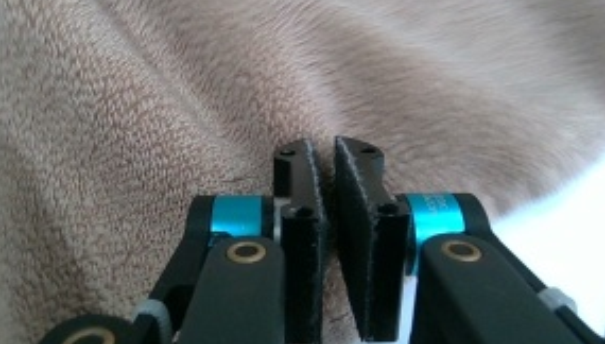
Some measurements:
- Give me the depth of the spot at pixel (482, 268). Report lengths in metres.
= 0.069
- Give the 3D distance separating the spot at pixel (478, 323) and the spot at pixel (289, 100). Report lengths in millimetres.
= 88
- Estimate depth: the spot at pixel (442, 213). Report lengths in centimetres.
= 8.4
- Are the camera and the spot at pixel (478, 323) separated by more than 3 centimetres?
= yes
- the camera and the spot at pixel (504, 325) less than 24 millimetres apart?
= no
